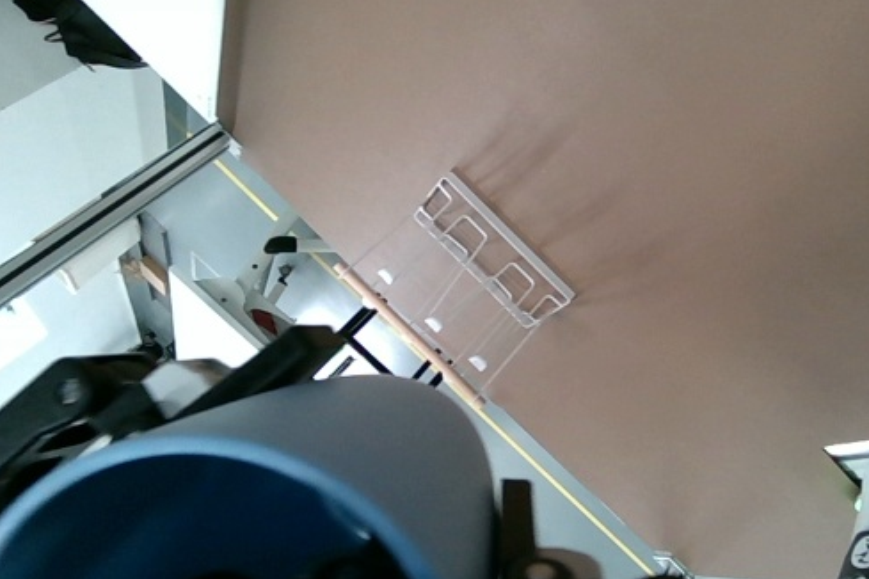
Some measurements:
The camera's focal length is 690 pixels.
Range to the rack?
A. 180.8 cm
B. 96.3 cm
C. 339.7 cm
B

Let me check the distance from the cup seen at (x=258, y=537) to the rack seen at (x=471, y=279).
A. 31.6 cm
B. 79.1 cm
C. 50.0 cm
D. 20.0 cm
B

The rack less wide than 40 cm?
A. Yes
B. No
A

depth from camera for the cup
A. 9.3 cm
B. 17.4 cm
B

